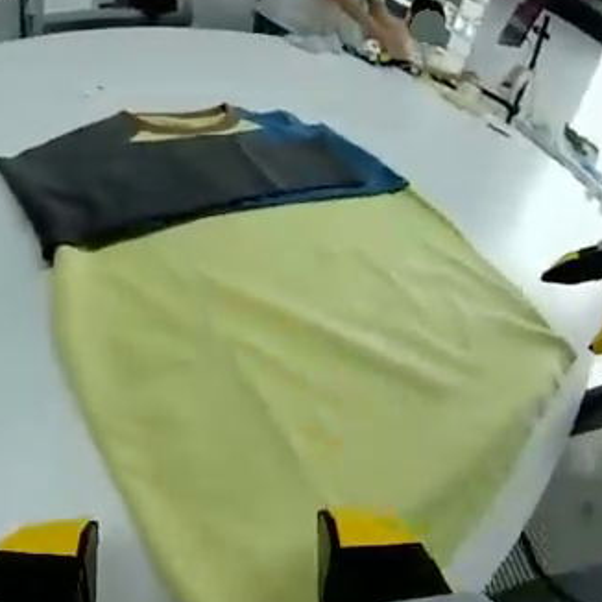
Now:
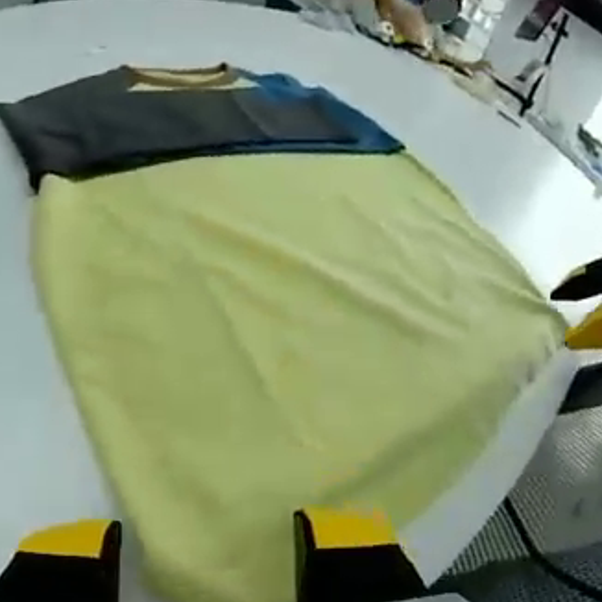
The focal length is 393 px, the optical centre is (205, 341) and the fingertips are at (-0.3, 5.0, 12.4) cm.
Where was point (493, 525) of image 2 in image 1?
[507, 563]
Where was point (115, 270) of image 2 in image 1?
[141, 349]
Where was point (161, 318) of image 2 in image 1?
[191, 398]
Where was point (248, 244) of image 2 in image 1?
[269, 312]
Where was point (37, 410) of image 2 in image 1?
[64, 482]
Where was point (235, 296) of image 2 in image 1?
[267, 371]
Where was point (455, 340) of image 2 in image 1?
[470, 390]
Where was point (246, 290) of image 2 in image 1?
[278, 365]
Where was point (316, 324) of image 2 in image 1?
[341, 392]
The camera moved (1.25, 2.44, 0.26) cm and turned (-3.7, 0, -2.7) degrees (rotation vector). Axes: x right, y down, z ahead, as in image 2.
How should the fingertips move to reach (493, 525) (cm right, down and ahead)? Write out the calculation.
Same point in image 1: (507, 563)
Lens distortion: too large to triangulate
Depth: about 13.9 cm
Right of the camera: about 14.3 cm
Down from the camera: about 9.1 cm
Offset = (right, down, depth) - fingertips = (14.3, 9.1, 13.9) - (-0.3, 5.0, 12.4) = (14.6, 4.1, 1.5) cm
Would closing now pinch that exact spot? no
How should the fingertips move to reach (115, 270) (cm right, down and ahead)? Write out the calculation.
Same point in image 1: (141, 349)
Lens distortion: small
With the camera's turn undone = (141, 349) rotated by (3.7, 0, 2.7) degrees = (141, 321)
Shift in y = 321 - 270 = 51 px
Pixels from centre = 321 - 341 = -20 px
Depth = (focal length * move down - pixels from centre * move ahead) / shift = (393 * 2.44 - (-20) * 0.26) / 51 = (958.92 - (-5.2)) / 51 = 964.12 / 51 = 18.9 cm
Right of the camera: about -4.5 cm
Down from the camera: about -3.5 cm
Offset = (right, down, depth) - fingertips = (-4.5, -3.5, 18.9) - (-0.3, 5.0, 12.4) = (-4.2, -8.5, 6.5) cm
Would closing now pinch that exact spot? no
